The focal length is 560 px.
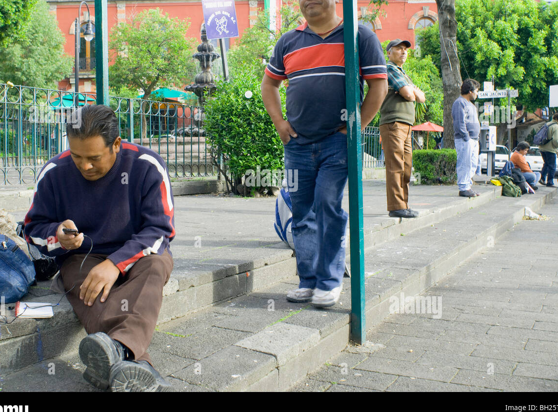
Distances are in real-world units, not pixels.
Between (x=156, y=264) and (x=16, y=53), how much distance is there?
3117 cm

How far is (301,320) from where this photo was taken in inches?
129

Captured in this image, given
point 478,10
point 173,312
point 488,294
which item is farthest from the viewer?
point 478,10

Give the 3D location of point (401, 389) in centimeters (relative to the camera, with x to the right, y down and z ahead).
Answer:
(61, 91, 279)

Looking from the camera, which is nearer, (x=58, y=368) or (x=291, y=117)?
(x=58, y=368)

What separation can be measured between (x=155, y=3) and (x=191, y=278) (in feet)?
116

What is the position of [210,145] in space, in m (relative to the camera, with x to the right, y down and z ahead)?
(-1.21, -1.07, 9.91)

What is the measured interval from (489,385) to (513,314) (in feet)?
4.73

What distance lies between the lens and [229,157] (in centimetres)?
924

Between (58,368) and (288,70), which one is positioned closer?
(58,368)

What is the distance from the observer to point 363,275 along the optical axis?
3.37m

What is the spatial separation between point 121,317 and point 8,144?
20.4 feet

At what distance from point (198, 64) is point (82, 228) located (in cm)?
1209

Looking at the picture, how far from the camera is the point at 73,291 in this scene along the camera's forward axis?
2721 millimetres

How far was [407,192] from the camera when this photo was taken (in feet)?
21.7

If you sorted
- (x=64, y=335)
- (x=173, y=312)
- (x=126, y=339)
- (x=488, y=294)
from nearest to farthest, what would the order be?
1. (x=126, y=339)
2. (x=64, y=335)
3. (x=173, y=312)
4. (x=488, y=294)

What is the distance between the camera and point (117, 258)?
2.65 metres

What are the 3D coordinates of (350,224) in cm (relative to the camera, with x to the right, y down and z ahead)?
(42, 11, 331)

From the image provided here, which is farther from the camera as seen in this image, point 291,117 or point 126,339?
point 291,117

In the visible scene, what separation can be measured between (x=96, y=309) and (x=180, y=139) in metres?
8.09

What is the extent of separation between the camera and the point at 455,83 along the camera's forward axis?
1266cm

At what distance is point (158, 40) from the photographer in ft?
103

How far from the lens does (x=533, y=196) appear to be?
38.2ft
